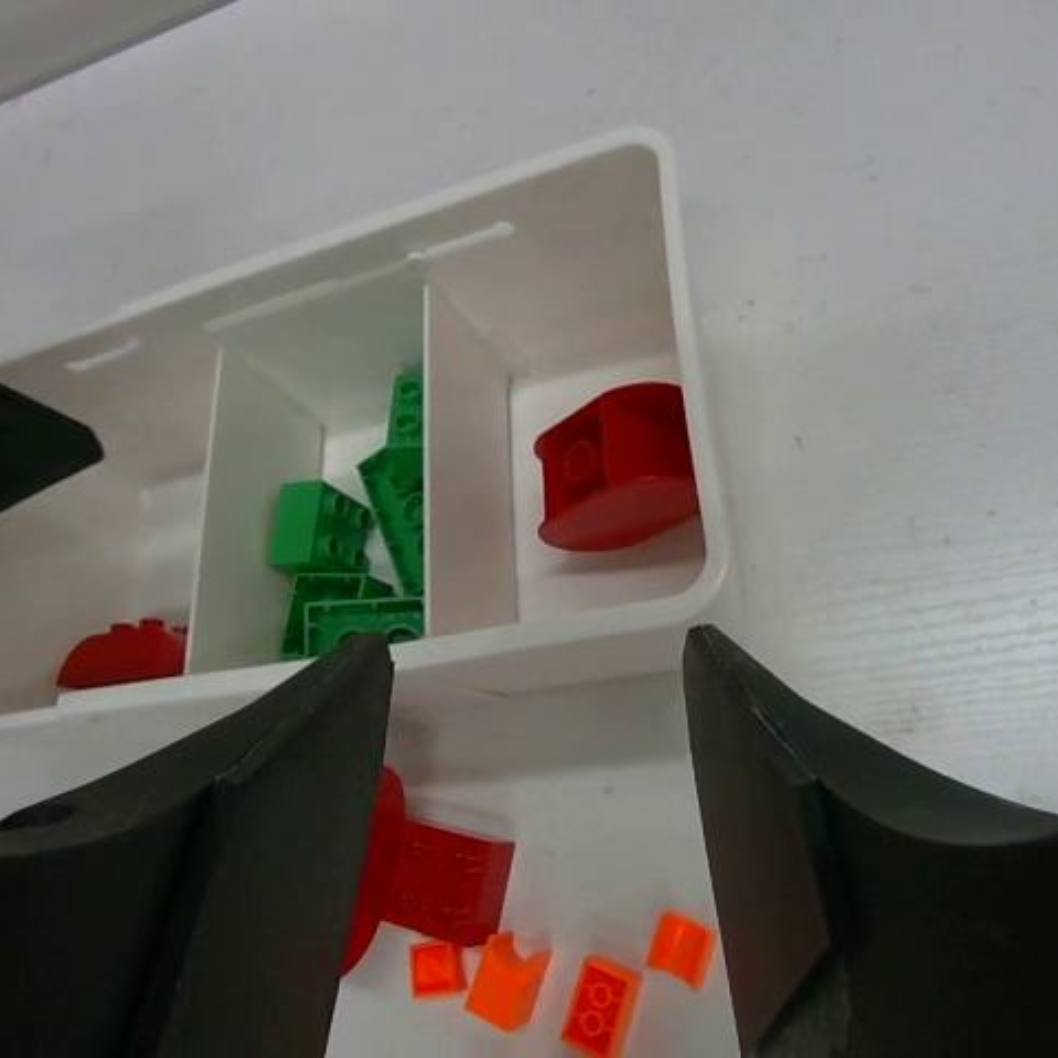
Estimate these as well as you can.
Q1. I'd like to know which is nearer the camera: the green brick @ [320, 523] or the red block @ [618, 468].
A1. That's the red block.

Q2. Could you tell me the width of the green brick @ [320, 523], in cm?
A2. That'd be about 3.5 centimetres.

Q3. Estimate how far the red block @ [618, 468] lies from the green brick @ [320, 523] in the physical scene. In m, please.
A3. Around 0.120 metres, point to point.

